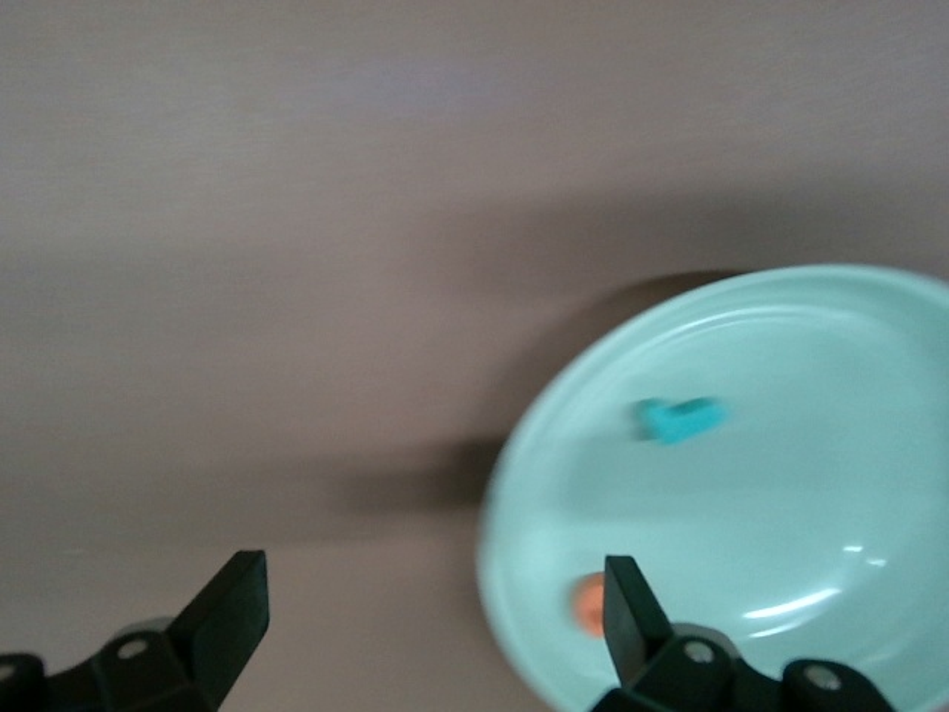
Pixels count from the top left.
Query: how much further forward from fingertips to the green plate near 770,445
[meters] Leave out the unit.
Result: 0.045
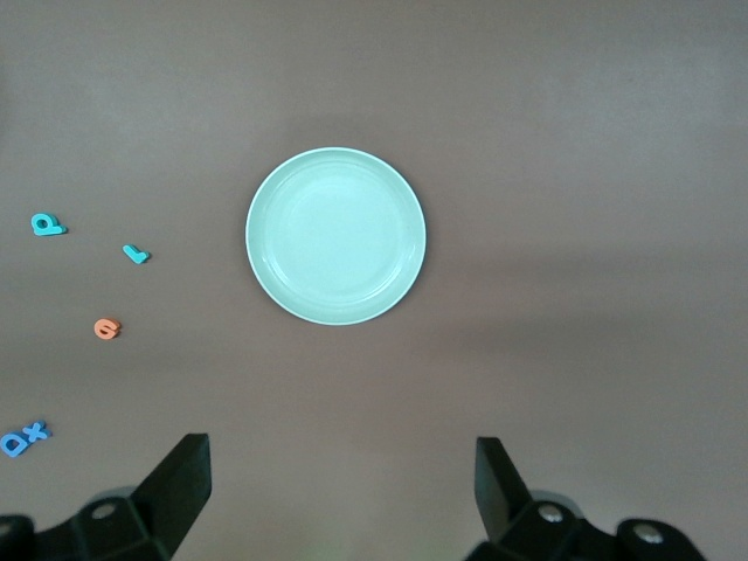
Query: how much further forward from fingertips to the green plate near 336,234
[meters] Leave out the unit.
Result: 0.365
